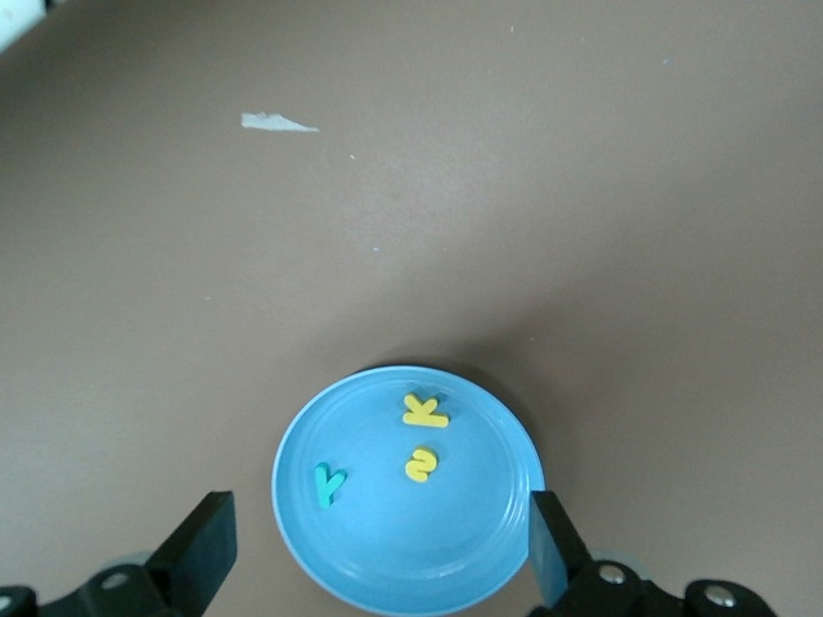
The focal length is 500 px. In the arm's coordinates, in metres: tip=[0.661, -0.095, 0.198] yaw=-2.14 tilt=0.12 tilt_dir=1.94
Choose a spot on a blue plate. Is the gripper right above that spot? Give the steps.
Blue plate: pixel (399, 545)
Where the gripper would land: (421, 347)
Gap right in the picture ~ -0.019 m
Gap up in the picture ~ -0.156 m
Picture right, in the arm's axes = (cos(yaw), sin(yaw)) = (cos(-2.14), sin(-2.14)) = (-0.539, -0.842)
Picture up, in the arm's axes = (-sin(yaw), cos(yaw)) = (0.842, -0.539)
Move = gap right * picture right + gap up * picture up = -0.019 * (-0.539, -0.842) + (-0.156) * (0.842, -0.539) = (-0.121, 0.100) m
Target = tip + move = (0.661, -0.095) + (-0.121, 0.100) = (0.540, 0.005) m
Distance to move = sqrt((-0.121)**2 + 0.100**2) = 0.157 m
Lined up (within 0.02 m)? 0.157 >= 0.02, so no
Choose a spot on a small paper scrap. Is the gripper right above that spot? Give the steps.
Small paper scrap: pixel (252, 121)
Where the gripper would land: (421, 347)
Gap right in the picture ~ -0.117 m
Gap up in the picture ~ 0.163 m
Picture right, in the arm's axes = (cos(yaw), sin(yaw)) = (cos(-2.14), sin(-2.14)) = (-0.539, -0.842)
Picture up, in the arm's axes = (-sin(yaw), cos(yaw)) = (0.842, -0.539)
Move = gap right * picture right + gap up * picture up = -0.117 * (-0.539, -0.842) + 0.163 * (0.842, -0.539) = (0.200, 0.011) m
Target = tip + move = (0.661, -0.095) + (0.200, 0.011) = (0.861, -0.084) m
Distance to move = sqrt(0.200**2 + 0.011**2) = 0.200 m
Lined up (within 0.02 m)? 0.200 >= 0.02, so no
